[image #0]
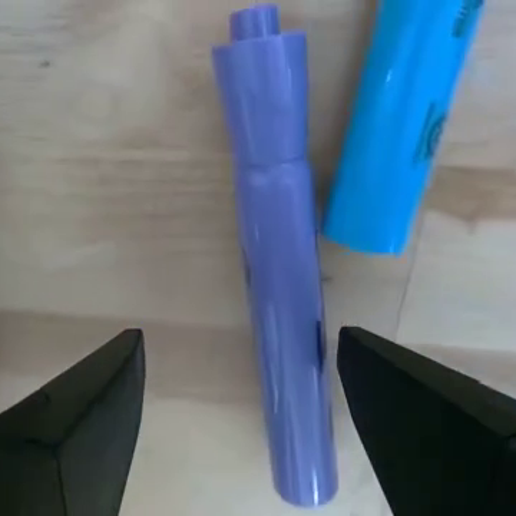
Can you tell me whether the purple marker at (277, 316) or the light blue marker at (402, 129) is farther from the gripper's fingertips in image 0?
light blue marker

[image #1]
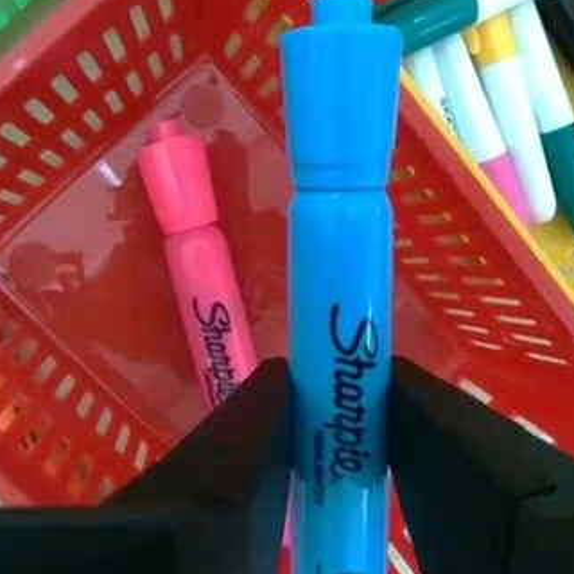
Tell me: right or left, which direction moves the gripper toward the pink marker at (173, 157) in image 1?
left

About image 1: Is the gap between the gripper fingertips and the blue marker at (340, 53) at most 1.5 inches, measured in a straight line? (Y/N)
N

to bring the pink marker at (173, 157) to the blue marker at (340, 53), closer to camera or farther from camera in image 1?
closer

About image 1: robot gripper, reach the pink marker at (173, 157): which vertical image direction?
up

